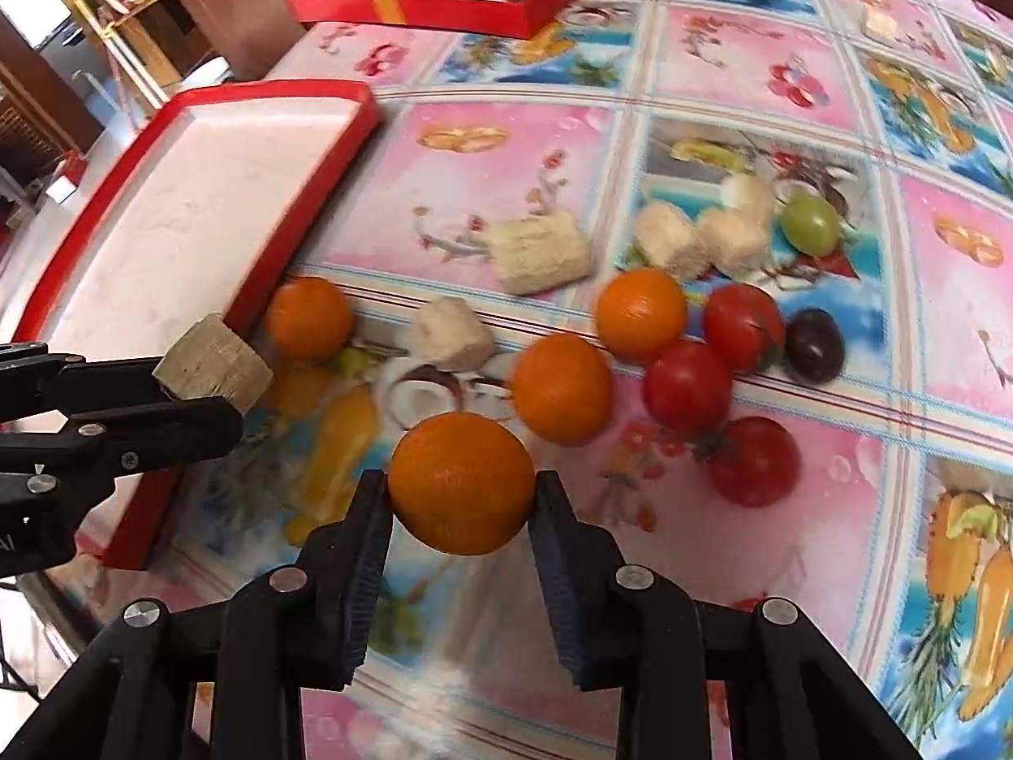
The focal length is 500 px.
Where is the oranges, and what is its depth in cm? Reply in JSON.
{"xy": [640, 315], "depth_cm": 15.5}
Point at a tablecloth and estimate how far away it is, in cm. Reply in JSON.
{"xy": [793, 66], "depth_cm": 22.2}
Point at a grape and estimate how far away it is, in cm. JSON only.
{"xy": [809, 222], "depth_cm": 16.0}
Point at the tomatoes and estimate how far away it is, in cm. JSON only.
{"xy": [687, 384], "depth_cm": 14.3}
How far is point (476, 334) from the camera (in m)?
0.18
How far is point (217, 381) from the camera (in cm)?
14.1
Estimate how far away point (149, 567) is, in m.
0.19
